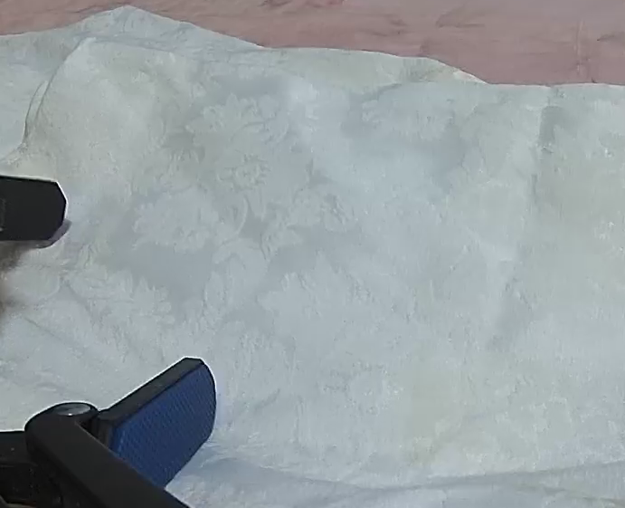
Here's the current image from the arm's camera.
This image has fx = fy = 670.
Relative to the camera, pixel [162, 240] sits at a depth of 20.5 centimeters.
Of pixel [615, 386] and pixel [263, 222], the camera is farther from pixel [263, 222].
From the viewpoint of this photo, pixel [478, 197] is 19.6 centimeters away.
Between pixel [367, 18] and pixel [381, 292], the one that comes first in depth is pixel [381, 292].
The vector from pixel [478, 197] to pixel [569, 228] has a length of 2.8 centimeters.
